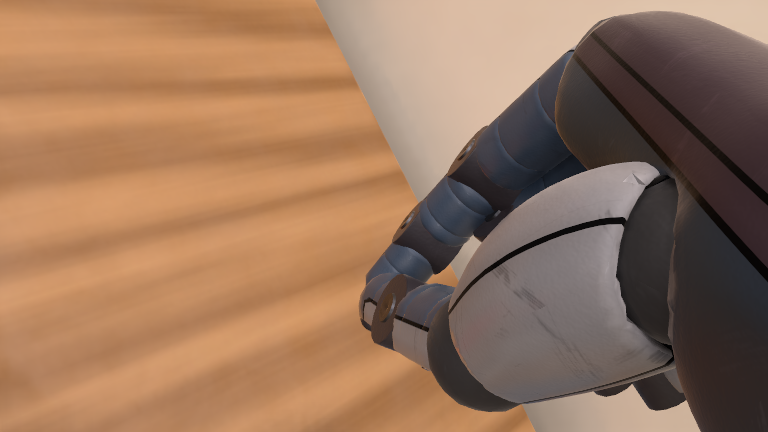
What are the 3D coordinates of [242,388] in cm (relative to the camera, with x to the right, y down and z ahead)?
(-8.1, 9.8, 41.0)

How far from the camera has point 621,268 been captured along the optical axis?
77 mm

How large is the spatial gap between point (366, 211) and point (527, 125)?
1.372ft

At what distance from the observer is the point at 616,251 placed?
7.6 cm

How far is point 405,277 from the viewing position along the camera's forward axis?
13.5 centimetres

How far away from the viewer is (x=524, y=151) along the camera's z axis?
13.1 cm

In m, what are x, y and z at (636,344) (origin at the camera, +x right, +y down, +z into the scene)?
(0.027, 0.014, 0.078)

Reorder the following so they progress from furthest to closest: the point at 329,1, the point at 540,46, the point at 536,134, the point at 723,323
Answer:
the point at 329,1 → the point at 540,46 → the point at 536,134 → the point at 723,323

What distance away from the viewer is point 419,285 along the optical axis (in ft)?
0.440

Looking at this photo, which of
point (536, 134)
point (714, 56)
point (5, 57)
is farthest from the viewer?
point (5, 57)

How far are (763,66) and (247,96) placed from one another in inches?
18.02

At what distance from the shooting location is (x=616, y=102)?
0.093 meters

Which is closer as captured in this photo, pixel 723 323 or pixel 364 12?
pixel 723 323

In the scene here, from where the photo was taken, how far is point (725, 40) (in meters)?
0.091

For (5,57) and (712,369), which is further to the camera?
(5,57)

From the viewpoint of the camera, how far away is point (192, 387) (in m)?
0.390

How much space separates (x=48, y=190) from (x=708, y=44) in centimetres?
36.6

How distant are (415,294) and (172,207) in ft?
1.083

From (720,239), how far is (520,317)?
0.028 m

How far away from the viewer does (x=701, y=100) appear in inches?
3.09

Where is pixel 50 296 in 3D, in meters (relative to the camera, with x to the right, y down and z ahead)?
(-0.166, 0.040, 0.360)

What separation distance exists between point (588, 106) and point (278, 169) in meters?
0.416

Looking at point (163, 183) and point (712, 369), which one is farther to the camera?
point (163, 183)
